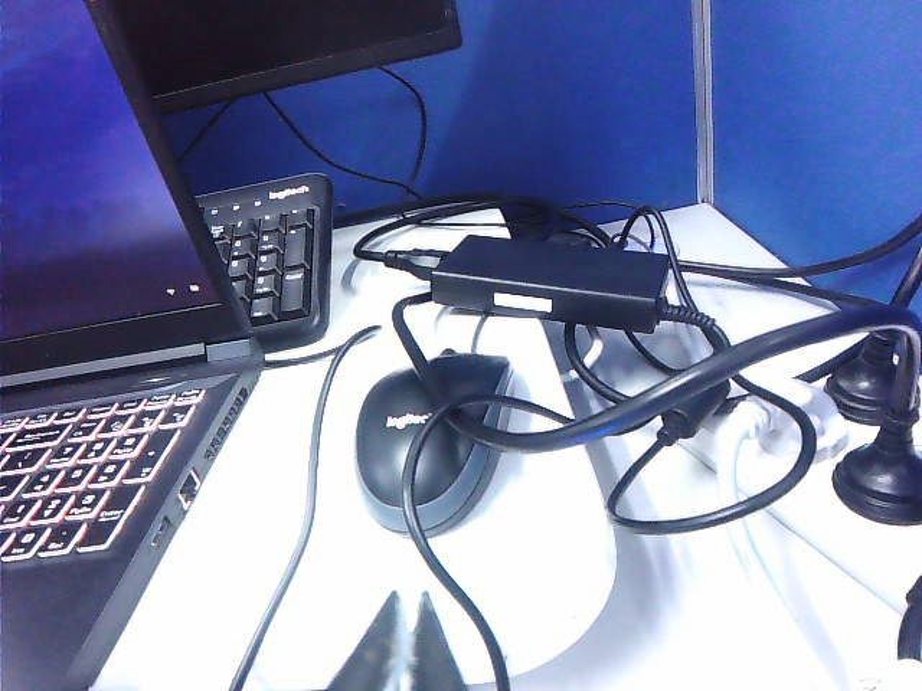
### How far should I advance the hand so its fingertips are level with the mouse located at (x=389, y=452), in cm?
Approximately 13.3 centimeters.

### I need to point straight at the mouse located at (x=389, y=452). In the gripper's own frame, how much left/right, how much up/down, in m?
In the gripper's own frame, pointing the fingers straight at the mouse located at (x=389, y=452) calls for a shift of 0.025 meters to the left and 0.089 meters down.

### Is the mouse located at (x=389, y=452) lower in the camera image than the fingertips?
No.

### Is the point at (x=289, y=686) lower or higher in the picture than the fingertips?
The point at (x=289, y=686) is lower in the picture.

